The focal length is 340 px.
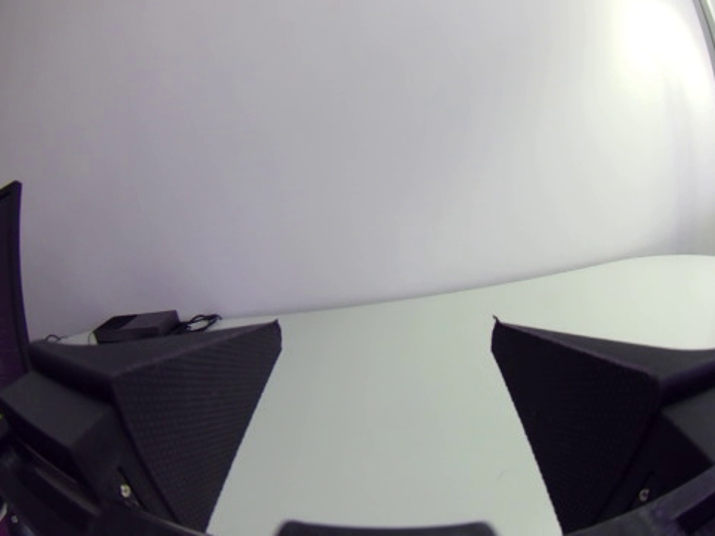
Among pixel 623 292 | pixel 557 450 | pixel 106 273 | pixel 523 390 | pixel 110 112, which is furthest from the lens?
pixel 106 273

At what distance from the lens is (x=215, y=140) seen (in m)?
0.714

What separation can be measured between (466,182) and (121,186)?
90.7cm

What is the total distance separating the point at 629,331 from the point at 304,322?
67.4cm

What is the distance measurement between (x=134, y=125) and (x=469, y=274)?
959mm

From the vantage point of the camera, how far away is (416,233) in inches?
30.41

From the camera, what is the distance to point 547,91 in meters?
0.661

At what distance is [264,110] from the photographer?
694 millimetres

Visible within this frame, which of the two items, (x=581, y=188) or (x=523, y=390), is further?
(x=581, y=188)

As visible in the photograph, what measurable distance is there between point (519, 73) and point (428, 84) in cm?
23.8

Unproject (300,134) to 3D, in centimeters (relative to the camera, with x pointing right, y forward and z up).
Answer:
(-13.2, 71.1, 29.5)

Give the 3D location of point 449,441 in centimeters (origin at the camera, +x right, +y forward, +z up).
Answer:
(10.3, 35.1, -20.6)

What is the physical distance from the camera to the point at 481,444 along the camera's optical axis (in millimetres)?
332

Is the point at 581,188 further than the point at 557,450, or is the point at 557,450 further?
the point at 581,188

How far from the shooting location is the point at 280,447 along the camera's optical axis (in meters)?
0.383

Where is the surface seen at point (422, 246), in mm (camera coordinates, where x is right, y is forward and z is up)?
(151, 781, 50)

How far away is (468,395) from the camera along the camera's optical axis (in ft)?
1.394

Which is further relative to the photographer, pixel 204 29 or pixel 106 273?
pixel 106 273

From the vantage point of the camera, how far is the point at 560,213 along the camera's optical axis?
29.58 inches

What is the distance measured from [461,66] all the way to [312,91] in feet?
1.148

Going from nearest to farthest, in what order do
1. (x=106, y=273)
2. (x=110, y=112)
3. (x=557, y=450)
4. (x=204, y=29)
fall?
(x=557, y=450)
(x=204, y=29)
(x=110, y=112)
(x=106, y=273)

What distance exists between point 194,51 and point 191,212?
16.17 inches

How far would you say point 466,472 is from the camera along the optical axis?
0.297 m
